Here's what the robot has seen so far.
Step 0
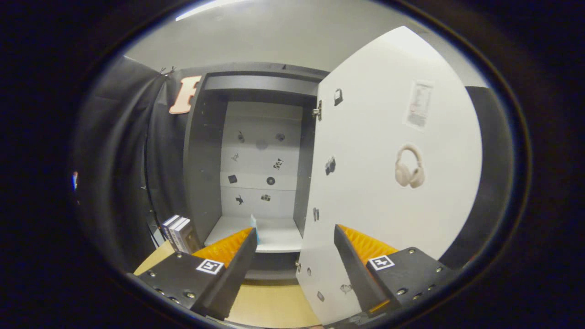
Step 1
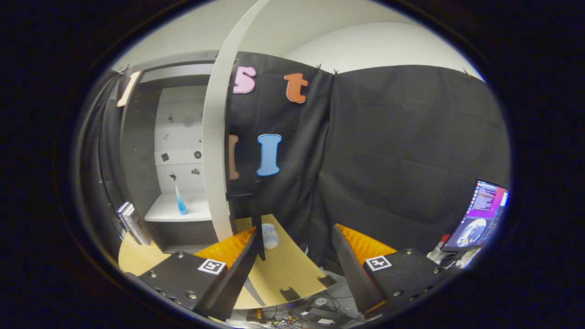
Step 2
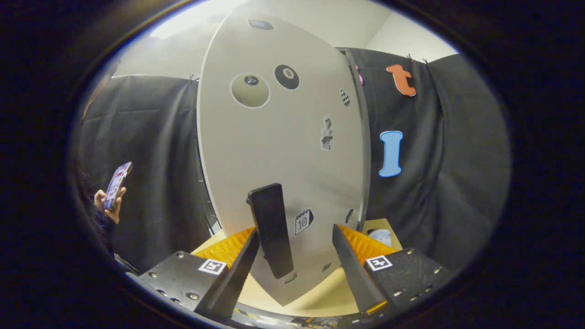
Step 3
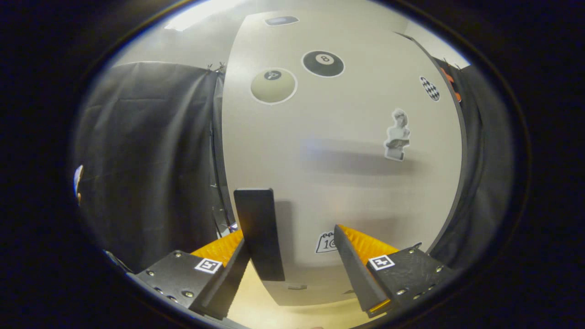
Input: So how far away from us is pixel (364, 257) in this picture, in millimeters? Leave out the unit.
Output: 84
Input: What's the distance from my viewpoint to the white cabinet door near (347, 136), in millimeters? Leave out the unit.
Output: 134
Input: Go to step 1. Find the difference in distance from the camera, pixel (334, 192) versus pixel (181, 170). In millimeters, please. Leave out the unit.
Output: 543
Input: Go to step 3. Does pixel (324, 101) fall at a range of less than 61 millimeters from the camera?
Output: Nope.
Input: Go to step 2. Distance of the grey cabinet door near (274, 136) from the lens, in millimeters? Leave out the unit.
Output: 165
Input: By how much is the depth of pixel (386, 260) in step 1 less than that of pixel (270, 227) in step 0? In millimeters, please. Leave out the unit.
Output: 515
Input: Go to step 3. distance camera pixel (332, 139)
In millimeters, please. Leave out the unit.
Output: 134
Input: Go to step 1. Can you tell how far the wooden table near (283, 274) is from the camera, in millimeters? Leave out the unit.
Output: 510
